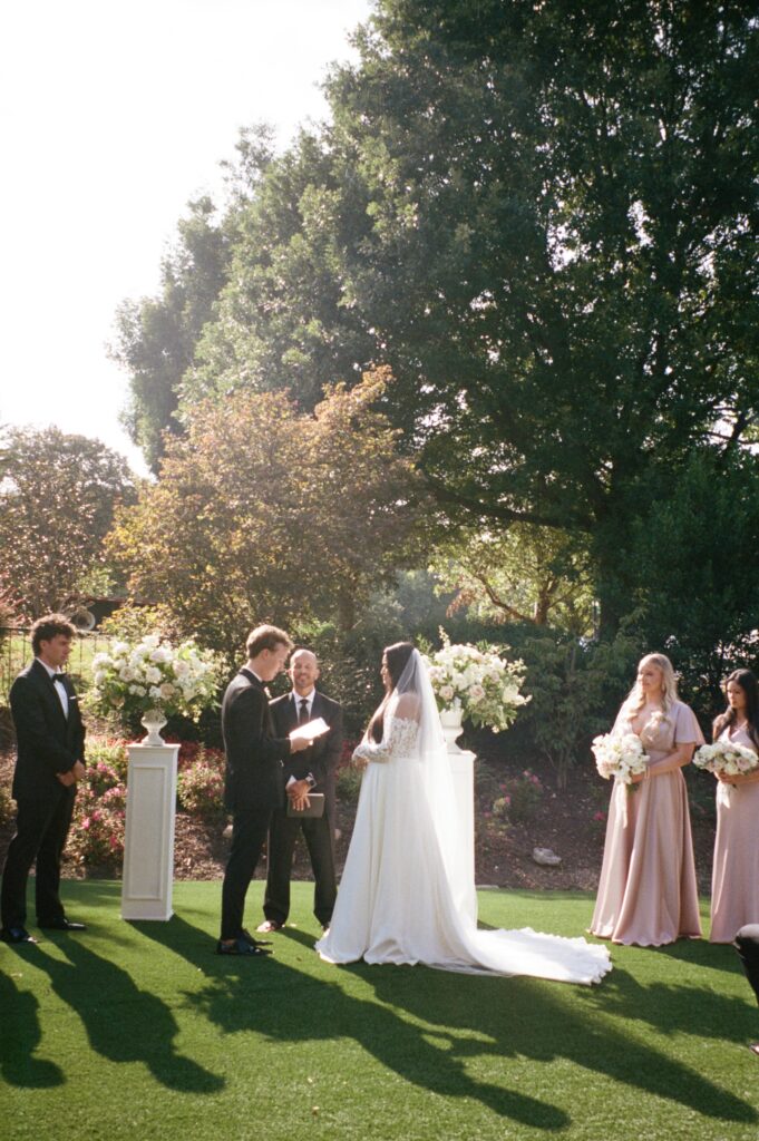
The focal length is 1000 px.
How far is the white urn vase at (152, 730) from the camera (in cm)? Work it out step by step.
Edge pixels: (154, 710), (154, 745)
Physical span ≈ 30.0 cm
Span in pixels = 745 − 710 = 35 px
Depth = focal length × physical span / span in pixels = 1000 × 30.0 / 35 = 857.1 cm
